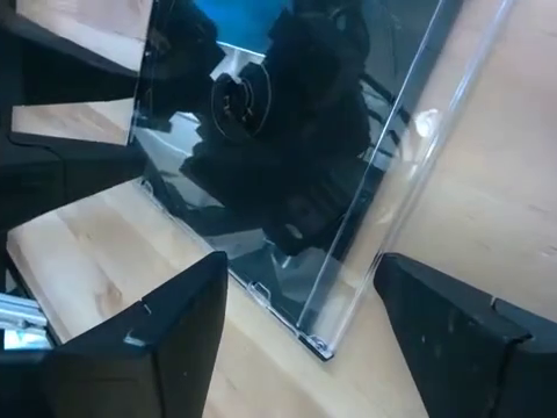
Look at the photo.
What is the distance that the fingertips are from the case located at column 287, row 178, in meters? Reply in plain English.
0.031 metres away.
